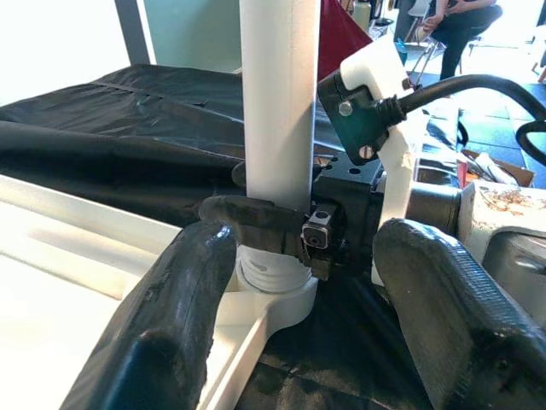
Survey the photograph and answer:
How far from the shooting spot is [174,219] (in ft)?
1.028

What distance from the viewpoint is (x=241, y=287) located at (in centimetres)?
22.1

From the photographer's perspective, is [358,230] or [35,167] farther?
[35,167]

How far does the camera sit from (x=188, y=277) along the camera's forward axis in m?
0.070

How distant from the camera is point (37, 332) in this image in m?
0.218

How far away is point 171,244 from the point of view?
0.084 meters

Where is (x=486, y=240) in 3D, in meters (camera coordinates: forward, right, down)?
(0.145, 0.088, 0.015)

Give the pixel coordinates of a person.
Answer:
[461,25]

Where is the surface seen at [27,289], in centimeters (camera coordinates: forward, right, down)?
(24.7, -18.1, 6.2)

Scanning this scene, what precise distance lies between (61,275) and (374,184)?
237mm

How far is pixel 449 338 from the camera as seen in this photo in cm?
6.5

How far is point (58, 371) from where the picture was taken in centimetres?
20.4

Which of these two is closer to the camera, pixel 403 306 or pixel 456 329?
pixel 456 329

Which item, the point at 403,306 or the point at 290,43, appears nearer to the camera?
the point at 403,306

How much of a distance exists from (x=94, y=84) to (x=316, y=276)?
704 mm

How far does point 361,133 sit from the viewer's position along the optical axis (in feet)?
0.505

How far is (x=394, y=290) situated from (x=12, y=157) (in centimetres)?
46.1

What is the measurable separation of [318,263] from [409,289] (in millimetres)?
96
